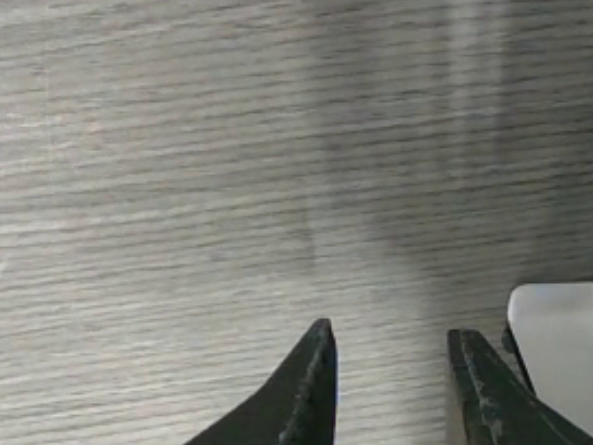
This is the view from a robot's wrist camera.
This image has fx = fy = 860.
Input: Give me the depth of point <356, 291>.
a: 5.5 centimetres b: 16.6 centimetres c: 9.6 centimetres
Output: b
Input: From the camera's point of view, is point <195, 245> more than 7 centimetres away?
a: Yes b: No
Output: a
Input: For this image, determine the depth of point <138, 140>.
a: 7.6 centimetres b: 29.1 centimetres c: 56.7 centimetres d: 14.9 centimetres
Output: d
Input: Can you see whether point <384, 409> or point <349, 92> is farther from the camera?
a: point <349, 92> b: point <384, 409>
Output: b
Input: Measure the straight-line distance from point <195, 245> to point <349, 92>.
a: 2.1 centimetres b: 8.0 centimetres c: 4.1 centimetres d: 1.0 centimetres
Output: c
